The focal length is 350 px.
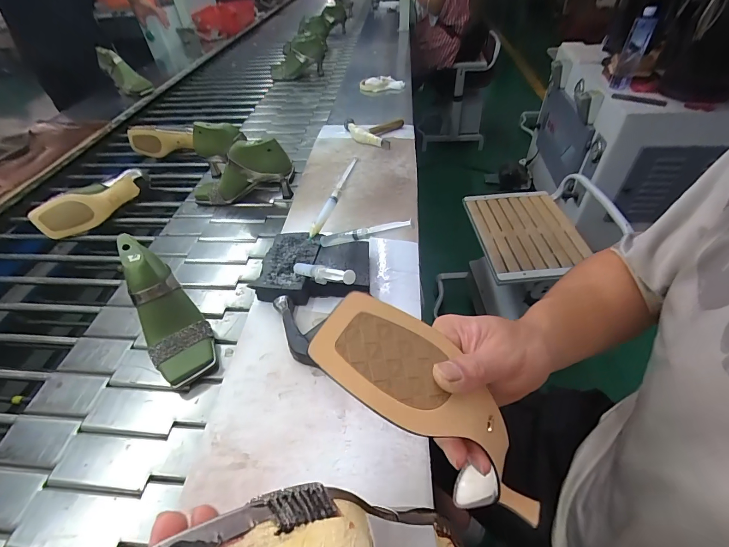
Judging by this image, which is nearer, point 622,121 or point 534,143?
point 622,121

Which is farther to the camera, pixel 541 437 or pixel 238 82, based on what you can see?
pixel 238 82

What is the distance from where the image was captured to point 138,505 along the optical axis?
1.311 feet

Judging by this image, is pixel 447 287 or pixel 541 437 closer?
pixel 541 437

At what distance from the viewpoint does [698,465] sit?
21.8cm

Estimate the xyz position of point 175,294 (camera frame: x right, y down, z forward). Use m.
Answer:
(-0.282, 0.031, 0.526)

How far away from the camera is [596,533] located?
0.302m

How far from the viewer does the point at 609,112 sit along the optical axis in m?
1.225

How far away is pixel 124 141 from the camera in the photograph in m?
1.101

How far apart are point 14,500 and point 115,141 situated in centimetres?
104.6

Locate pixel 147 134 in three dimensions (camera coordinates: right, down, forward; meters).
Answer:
(-0.590, -0.377, 0.959)

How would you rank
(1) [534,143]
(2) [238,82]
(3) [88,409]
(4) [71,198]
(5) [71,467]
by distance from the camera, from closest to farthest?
(5) [71,467] → (3) [88,409] → (4) [71,198] → (2) [238,82] → (1) [534,143]

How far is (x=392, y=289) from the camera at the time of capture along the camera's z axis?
0.534 metres

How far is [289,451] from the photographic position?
0.380m

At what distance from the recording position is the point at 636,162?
3.956ft

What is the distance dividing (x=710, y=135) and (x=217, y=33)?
2386 millimetres

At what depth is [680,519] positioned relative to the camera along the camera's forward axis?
0.220 meters

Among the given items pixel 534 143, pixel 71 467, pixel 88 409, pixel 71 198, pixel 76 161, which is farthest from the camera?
pixel 534 143

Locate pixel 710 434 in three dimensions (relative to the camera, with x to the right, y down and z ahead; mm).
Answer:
(212, 98, 216)

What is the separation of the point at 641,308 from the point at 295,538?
0.393 meters

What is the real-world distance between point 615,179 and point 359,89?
0.946m

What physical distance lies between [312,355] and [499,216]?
3.252ft

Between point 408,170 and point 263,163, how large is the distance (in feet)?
1.031
